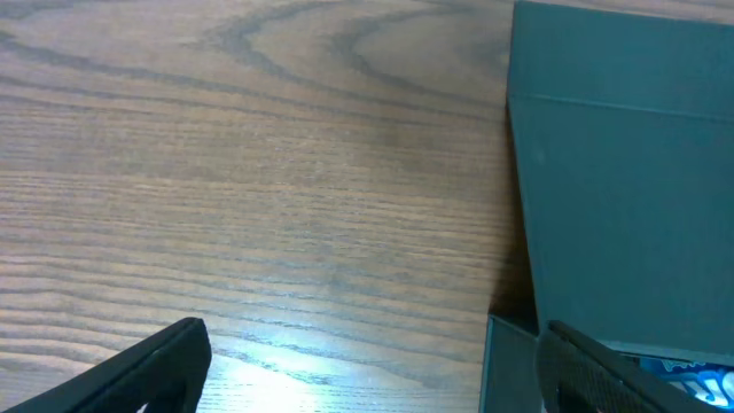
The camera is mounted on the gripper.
(1) In the end effector frame, what up/down move lines me up with the blue Oreo pack (centimeters)?
Solution: Approximately 12 centimetres down.
(2) is the blue Oreo pack more right than the gripper fingers
Solution: Yes
(3) How much does the wrist need to advance for the fingertips to be even with the blue Oreo pack (centimeters)?
Solution: Looks like 9 centimetres.
